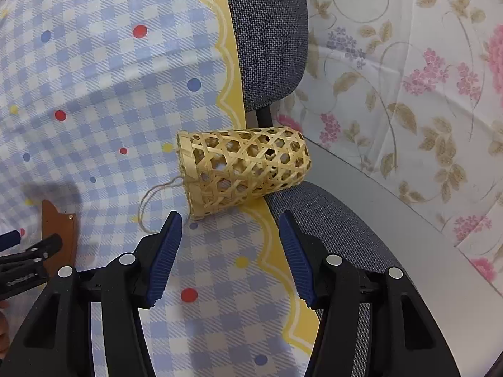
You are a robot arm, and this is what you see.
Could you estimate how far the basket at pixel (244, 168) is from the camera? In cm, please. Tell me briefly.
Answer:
Close to 20.4 centimetres.
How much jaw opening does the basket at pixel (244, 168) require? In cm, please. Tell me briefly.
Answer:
7.3 centimetres wide.
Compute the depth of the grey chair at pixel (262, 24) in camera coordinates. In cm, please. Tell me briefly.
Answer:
Looks like 20.5 centimetres.
